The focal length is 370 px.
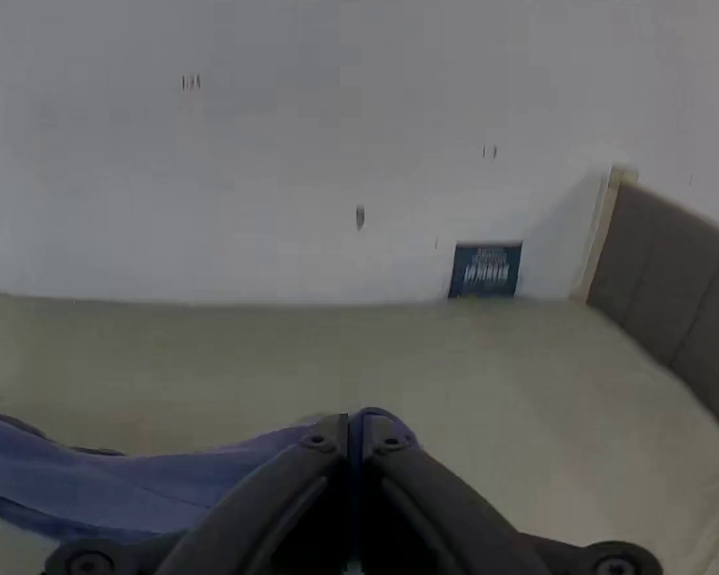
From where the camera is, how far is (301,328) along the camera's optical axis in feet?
2.230

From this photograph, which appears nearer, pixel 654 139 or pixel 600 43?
pixel 600 43

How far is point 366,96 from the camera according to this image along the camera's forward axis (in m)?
0.642

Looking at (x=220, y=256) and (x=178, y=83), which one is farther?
(x=220, y=256)

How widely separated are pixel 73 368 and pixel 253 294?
415 millimetres

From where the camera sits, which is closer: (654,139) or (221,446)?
(221,446)

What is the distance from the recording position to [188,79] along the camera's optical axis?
579 millimetres

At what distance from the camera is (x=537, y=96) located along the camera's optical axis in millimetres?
670

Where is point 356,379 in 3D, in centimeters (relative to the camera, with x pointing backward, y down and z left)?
(-56.4, 14.2, 0.4)

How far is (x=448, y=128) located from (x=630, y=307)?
1.773 feet

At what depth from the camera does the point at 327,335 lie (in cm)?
66.5

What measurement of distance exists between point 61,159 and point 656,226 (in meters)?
1.251

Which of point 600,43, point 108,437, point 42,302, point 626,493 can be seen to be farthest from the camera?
point 42,302

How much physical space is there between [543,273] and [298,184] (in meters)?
0.652

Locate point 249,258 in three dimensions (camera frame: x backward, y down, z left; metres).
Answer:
(-0.779, -0.059, 0.236)

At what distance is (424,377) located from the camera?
1.870 ft

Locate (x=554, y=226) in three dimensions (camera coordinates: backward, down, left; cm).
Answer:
(-83.5, -14.3, -48.3)

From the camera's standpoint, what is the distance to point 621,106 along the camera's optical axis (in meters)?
0.693

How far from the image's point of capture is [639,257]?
0.635 meters

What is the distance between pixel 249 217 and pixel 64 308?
489 mm

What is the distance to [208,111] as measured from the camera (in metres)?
0.617

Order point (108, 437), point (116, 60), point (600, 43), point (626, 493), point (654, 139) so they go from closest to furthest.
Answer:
1. point (626, 493)
2. point (108, 437)
3. point (116, 60)
4. point (600, 43)
5. point (654, 139)

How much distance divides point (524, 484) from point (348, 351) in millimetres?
348
